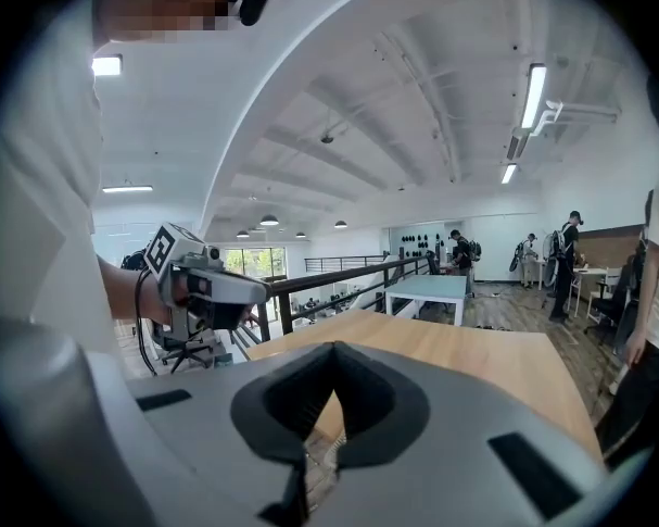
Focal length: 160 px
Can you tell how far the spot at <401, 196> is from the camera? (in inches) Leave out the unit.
225.3

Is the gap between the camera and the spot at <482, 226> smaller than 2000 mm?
no

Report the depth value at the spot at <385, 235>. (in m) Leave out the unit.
6.158

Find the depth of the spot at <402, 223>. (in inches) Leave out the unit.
228.9

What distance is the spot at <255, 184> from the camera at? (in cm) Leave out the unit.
459.3

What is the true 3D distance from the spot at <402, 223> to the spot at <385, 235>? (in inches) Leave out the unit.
30.6

